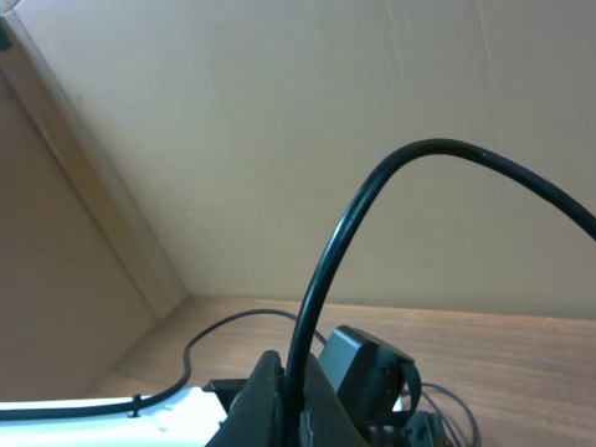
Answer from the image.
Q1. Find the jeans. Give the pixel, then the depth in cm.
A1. Jeans not found.

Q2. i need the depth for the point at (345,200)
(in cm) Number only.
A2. 65.5

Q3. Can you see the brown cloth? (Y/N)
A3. N.

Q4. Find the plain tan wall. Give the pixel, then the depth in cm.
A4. (268,148), 67.3 centimeters

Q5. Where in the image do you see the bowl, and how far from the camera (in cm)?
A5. No bowl in this image.

